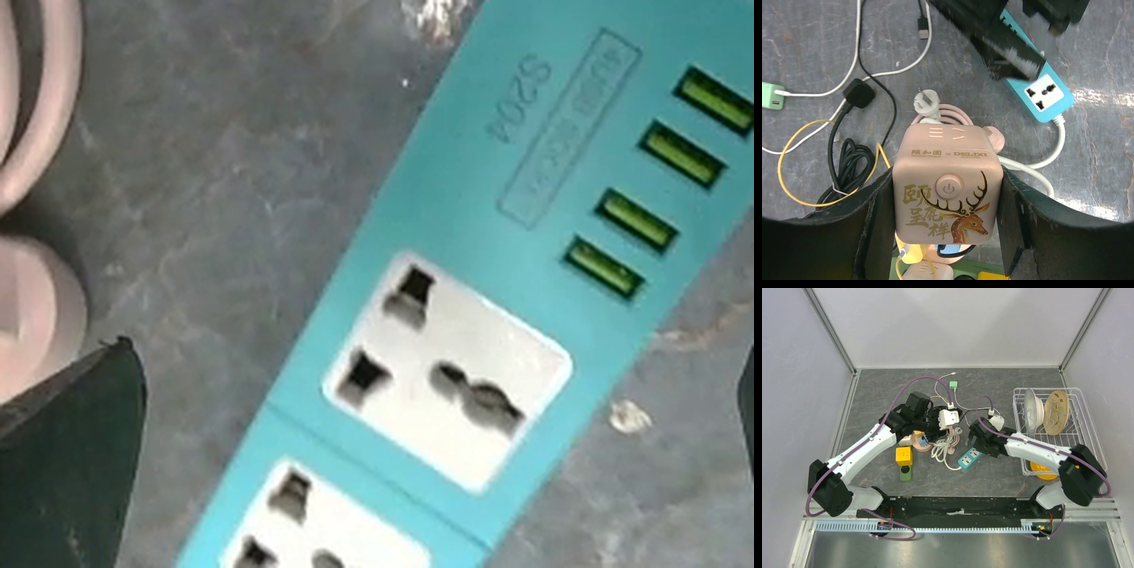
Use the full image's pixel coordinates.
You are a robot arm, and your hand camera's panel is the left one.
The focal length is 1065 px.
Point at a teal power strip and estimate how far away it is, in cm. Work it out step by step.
Position in the image: (505, 306)
Edge pixels: (359, 230), (617, 379)
Size in pixels = sqrt((617 - 359)**2 + (379 - 230)**2) = 298 px
Physical size ~ 4.8 cm
Depth = focal length * physical size / size in pixels = 1065 * 4.8 / 298 = 17.2 cm
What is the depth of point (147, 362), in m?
0.233
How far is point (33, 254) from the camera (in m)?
0.215
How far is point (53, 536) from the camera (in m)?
0.115
